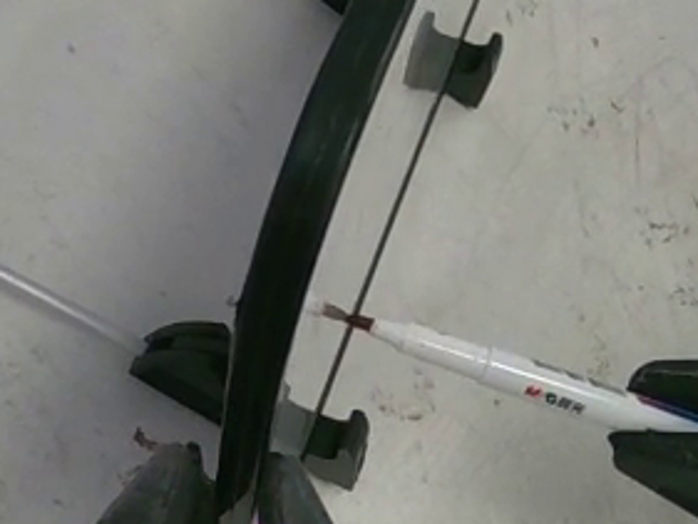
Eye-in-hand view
i need the depth for the spot at pixel 627,162
[mm]
449 millimetres, roughly.

depth from camera for the spot at pixel 570,294
[mm]
Maybe 406 millimetres.

Quick one: depth of the spot at pixel 644,358? [mm]
Close to 416 millimetres.

From this vantage point, how far off is the spot at pixel 428,450? [mm]
Roughly 348 millimetres.

